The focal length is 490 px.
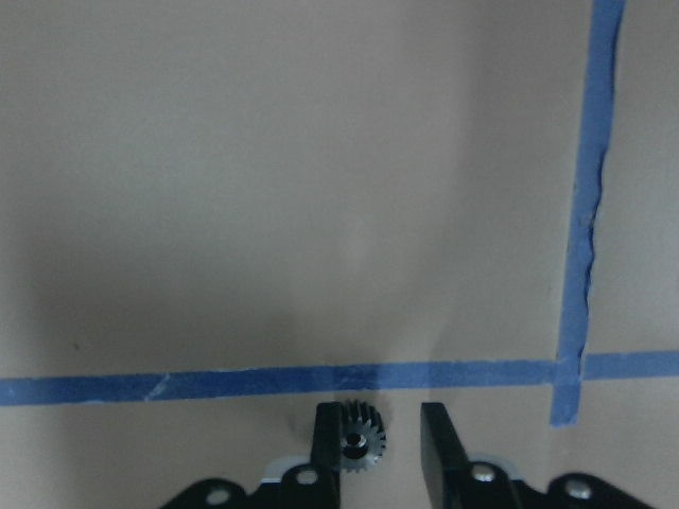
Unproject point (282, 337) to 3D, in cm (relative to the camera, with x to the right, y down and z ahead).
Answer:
(-2.0, 2.7, 16.2)

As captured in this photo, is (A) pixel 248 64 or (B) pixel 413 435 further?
(B) pixel 413 435

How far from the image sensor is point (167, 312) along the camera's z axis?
158mm

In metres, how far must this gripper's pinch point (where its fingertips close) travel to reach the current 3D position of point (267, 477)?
0.041

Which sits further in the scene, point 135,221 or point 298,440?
point 298,440

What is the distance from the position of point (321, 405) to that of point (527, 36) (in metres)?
0.127

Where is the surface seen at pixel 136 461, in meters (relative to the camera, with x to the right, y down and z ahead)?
(-0.071, 0.071, 0.170)

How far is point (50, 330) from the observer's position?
157 millimetres

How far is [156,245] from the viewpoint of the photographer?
0.152 metres

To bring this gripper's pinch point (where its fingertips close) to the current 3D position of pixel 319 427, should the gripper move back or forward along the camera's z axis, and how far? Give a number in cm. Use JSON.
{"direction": "back", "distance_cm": 2.1}

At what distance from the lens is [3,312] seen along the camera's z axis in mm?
155

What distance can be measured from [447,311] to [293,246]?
5.5 centimetres

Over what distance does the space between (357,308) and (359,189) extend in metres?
0.039

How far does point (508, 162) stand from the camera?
152mm

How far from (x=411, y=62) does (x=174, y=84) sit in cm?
6.9

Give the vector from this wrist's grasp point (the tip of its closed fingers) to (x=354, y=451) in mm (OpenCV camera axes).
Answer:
(-8, 7, 2)

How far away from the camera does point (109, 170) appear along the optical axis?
0.480ft

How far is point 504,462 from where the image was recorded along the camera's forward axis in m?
0.173

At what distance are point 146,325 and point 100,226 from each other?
34 millimetres

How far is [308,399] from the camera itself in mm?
168

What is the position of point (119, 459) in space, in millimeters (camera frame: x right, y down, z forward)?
(-77, 70, 170)

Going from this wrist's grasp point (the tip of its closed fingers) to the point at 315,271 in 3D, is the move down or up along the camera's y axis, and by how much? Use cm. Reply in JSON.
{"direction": "up", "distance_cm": 5.2}

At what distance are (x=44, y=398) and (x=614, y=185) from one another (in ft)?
0.649

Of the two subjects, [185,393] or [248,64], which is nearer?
[248,64]

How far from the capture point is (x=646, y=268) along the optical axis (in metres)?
0.163
